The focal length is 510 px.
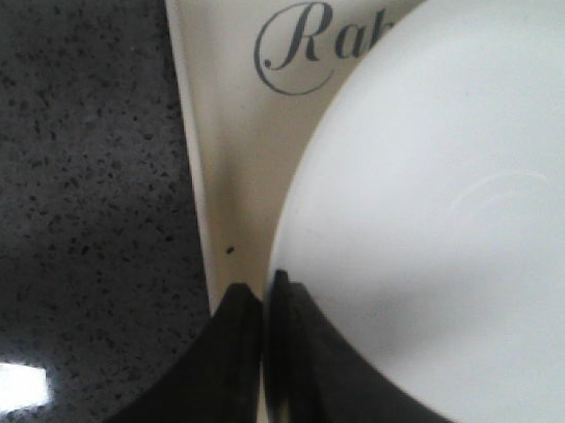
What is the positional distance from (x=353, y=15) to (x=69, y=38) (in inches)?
3.68

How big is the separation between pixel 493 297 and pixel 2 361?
0.15 m

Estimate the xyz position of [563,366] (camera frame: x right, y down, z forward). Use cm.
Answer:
(10.0, 5.5, 18.7)

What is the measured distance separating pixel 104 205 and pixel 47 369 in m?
0.05

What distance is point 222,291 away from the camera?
0.16 m

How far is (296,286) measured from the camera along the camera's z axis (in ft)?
0.40

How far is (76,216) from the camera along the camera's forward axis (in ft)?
0.50

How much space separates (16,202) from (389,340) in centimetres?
12.1

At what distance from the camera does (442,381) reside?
0.561 ft

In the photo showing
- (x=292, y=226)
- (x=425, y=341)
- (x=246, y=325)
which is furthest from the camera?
(x=425, y=341)

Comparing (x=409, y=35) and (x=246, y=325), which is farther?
(x=409, y=35)

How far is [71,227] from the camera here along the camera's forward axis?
152 millimetres

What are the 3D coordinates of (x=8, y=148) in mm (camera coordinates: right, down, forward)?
(-80, -18, 147)

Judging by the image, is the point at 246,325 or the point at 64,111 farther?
the point at 64,111

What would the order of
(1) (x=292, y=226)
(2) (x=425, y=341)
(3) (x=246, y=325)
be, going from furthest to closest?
(2) (x=425, y=341) → (1) (x=292, y=226) → (3) (x=246, y=325)

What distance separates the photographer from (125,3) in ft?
0.52

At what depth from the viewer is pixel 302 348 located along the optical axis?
0.298 ft

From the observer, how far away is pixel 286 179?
0.17 m

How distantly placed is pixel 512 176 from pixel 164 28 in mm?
123

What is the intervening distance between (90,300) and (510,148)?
0.464 feet

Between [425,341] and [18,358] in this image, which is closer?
[18,358]

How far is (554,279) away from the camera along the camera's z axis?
182mm

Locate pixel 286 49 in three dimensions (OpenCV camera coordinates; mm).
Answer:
(1, -54, 170)
